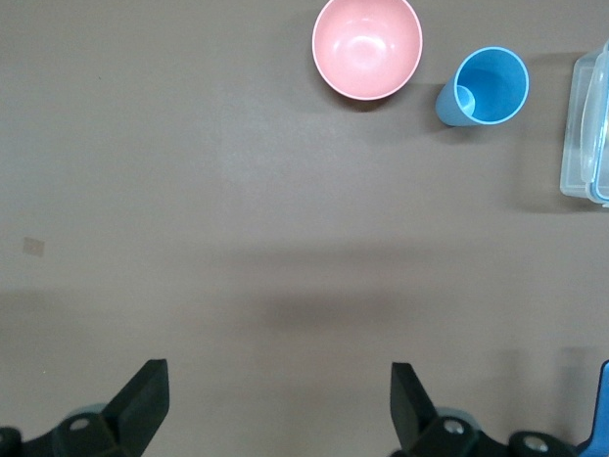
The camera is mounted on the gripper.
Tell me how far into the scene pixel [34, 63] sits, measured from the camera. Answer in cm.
52.1 centimeters.
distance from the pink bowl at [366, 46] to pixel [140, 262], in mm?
436 millimeters.
